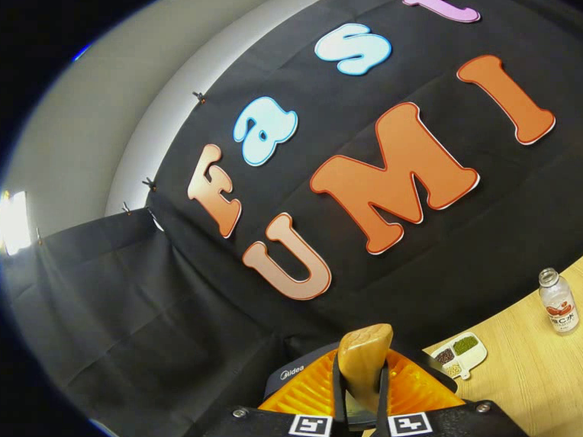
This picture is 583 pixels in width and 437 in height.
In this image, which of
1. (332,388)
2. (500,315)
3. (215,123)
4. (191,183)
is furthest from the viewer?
(191,183)

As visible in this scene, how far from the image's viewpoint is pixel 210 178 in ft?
2.900

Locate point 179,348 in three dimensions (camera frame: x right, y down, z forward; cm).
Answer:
(-42.7, 47.5, 66.3)

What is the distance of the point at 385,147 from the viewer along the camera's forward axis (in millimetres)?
543

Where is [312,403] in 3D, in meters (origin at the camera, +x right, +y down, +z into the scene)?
(0.001, 0.082, 0.070)

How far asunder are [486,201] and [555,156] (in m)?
0.263

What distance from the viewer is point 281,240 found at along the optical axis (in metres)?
0.766

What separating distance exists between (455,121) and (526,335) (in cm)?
61.7

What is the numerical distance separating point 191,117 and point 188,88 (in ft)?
0.721

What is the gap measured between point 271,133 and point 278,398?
74.8 cm

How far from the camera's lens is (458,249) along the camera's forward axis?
1.652 feet

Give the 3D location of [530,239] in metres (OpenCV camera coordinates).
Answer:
(0.600, 0.048, 0.390)

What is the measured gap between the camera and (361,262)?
2.136 feet

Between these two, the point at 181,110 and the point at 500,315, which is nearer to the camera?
the point at 500,315

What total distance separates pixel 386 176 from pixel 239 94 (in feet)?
2.047

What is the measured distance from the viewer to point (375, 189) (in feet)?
1.896

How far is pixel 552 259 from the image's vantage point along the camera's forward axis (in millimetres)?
353

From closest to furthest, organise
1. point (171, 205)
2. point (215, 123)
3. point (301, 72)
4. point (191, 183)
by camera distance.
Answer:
point (301, 72) → point (215, 123) → point (191, 183) → point (171, 205)

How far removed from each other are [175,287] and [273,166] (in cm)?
66.1

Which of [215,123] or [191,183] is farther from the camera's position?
[191,183]

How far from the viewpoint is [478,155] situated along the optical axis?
433 mm

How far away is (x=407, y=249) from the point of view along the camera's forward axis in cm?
57.6

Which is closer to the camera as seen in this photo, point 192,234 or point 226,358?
point 226,358
